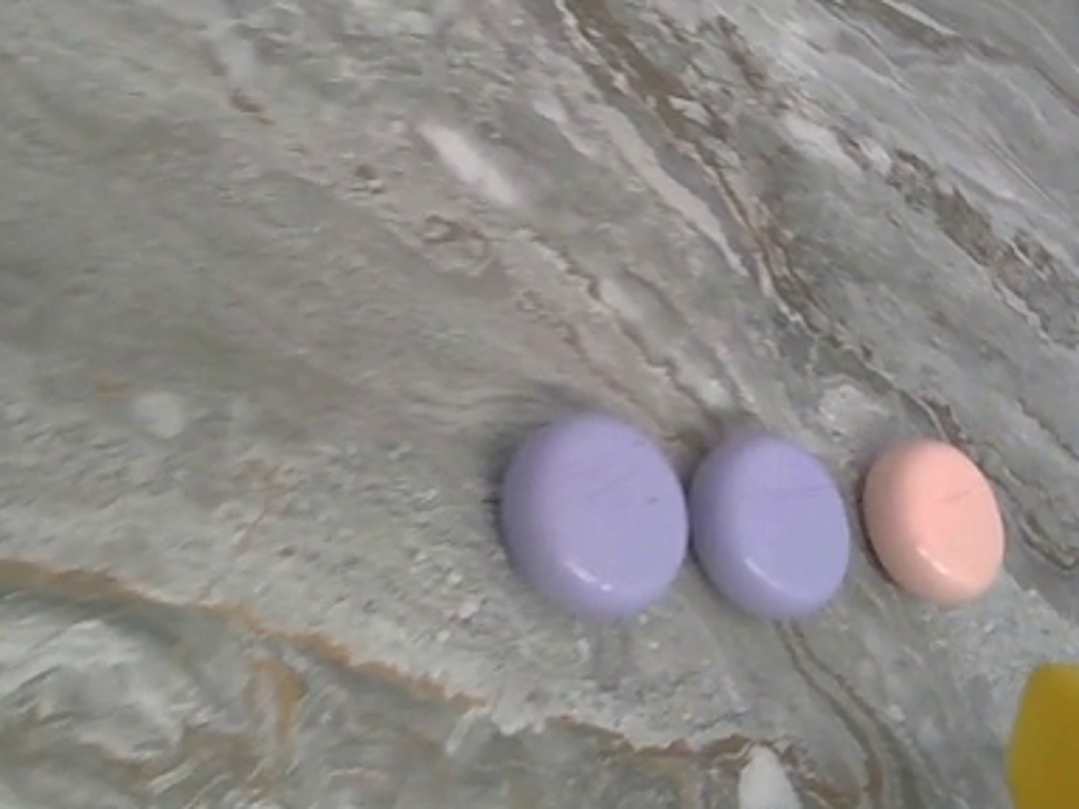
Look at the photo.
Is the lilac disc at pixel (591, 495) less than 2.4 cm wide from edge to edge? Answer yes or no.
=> No
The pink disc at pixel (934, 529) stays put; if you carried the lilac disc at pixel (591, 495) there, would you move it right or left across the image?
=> right
